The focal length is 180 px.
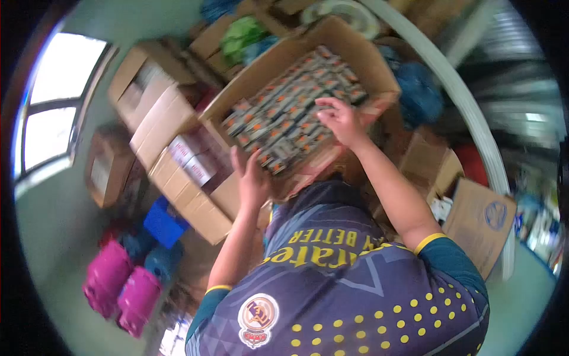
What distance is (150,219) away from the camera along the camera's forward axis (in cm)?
108.0

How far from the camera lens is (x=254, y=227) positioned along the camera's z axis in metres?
0.474

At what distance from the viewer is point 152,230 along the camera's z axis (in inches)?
43.71

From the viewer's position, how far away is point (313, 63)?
62.1cm

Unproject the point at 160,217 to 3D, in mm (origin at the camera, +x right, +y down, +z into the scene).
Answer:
(-975, 254, 1043)

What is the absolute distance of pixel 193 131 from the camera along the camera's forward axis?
1.921 feet

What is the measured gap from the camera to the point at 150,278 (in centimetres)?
105.8

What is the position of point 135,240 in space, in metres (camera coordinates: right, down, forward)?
(-1.517, 0.545, 1.168)

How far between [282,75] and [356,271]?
27.41 inches

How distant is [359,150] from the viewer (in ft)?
1.281

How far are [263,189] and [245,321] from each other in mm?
360

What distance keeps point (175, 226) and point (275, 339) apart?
118.8 centimetres

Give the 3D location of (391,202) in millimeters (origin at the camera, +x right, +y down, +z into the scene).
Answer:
(220, 43, 370)

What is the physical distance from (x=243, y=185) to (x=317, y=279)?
33.8cm

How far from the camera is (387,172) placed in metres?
0.370

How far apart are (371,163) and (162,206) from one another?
1.271 meters

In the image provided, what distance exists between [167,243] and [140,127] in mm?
930

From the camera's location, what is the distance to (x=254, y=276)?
0.229 m
